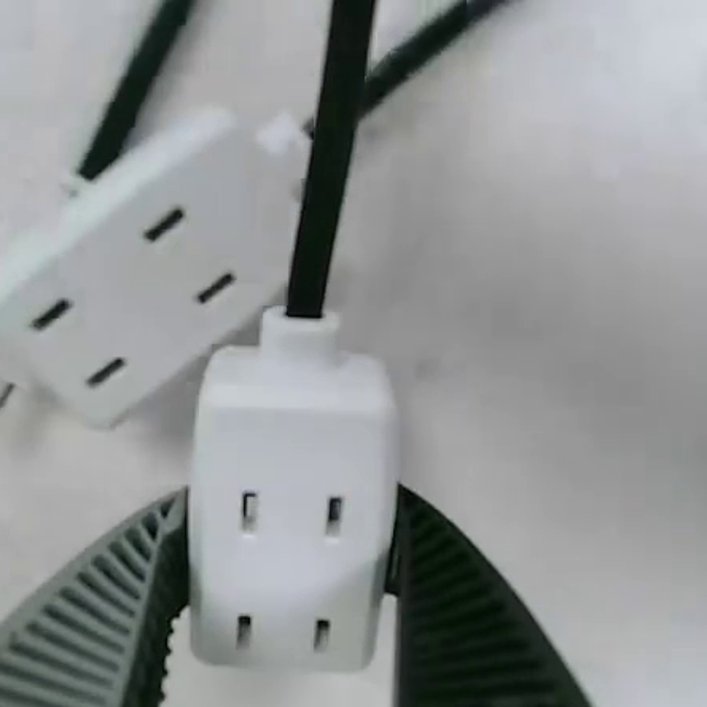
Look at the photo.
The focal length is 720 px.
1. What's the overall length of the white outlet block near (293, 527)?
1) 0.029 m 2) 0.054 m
2
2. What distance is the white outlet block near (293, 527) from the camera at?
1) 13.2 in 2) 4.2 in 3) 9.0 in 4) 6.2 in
2
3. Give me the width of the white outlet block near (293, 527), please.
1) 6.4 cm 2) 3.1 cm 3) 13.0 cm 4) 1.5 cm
2
